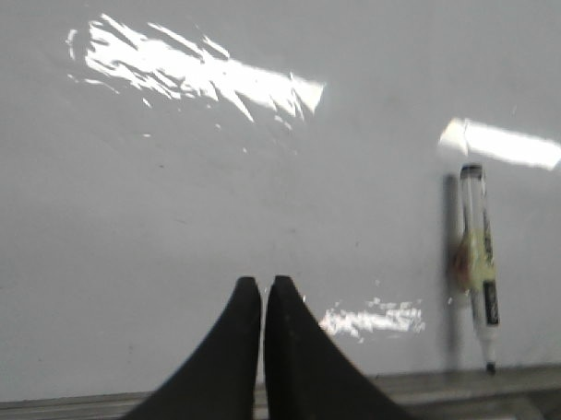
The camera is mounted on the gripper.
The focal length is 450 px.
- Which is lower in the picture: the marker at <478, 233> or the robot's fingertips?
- the robot's fingertips
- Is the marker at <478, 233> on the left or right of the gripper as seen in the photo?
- right
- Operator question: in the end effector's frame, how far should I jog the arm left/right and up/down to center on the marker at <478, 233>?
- 14.1 cm to the right, 6.5 cm down
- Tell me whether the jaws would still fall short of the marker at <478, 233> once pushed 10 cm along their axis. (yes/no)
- yes
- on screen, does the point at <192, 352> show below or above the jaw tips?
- below
